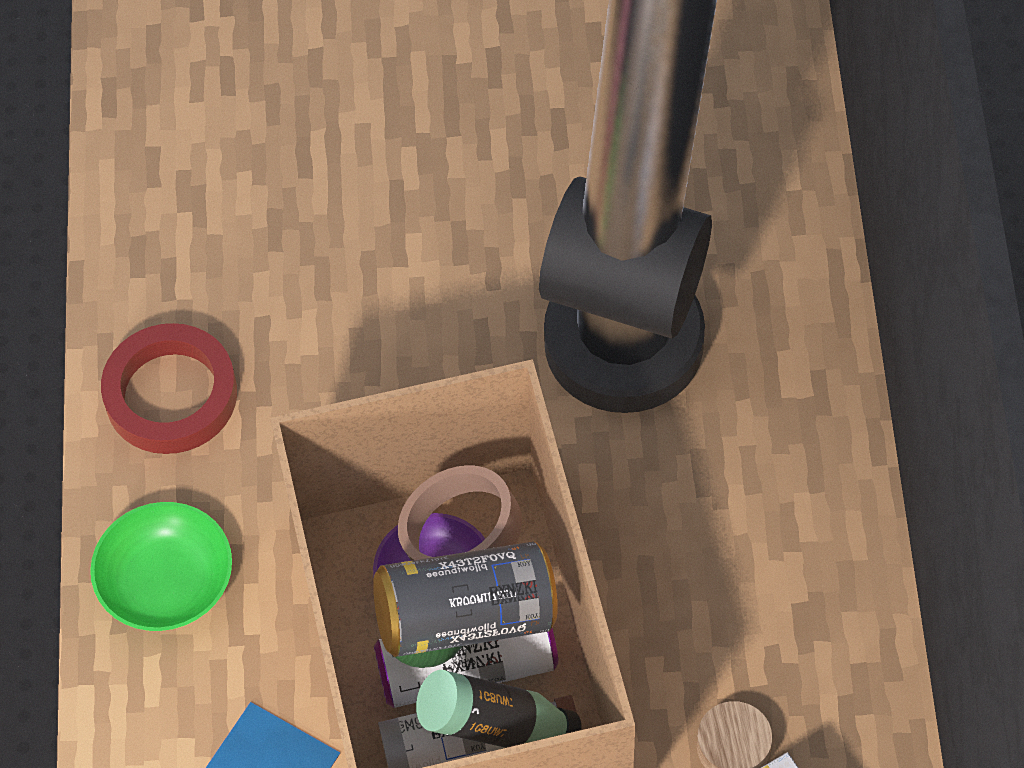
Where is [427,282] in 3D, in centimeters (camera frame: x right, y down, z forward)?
(-7.0, -8.5, 222.2)

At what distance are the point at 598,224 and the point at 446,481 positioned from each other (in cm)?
22.6

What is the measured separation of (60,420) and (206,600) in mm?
1187

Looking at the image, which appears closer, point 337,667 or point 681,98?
point 681,98

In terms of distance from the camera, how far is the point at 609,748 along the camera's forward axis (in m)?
1.877

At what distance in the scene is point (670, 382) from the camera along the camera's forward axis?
213.5cm

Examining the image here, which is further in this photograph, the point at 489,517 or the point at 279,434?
the point at 489,517

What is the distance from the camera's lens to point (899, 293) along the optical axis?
2065 mm

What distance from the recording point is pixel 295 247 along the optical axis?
224.2cm

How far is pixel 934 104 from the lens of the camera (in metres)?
1.851

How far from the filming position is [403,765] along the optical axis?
1.963m

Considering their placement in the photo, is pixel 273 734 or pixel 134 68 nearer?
pixel 273 734

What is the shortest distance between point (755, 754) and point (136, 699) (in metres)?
0.476

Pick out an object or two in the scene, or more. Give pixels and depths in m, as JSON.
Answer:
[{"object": "can", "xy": [465, 598], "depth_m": 1.887}, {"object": "bottle", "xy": [489, 711], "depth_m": 1.897}]

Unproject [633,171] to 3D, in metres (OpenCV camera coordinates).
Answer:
(0.089, -0.156, 1.954)

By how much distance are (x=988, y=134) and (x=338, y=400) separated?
4.780 ft

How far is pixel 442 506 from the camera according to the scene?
211.9cm

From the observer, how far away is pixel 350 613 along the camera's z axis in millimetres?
2077
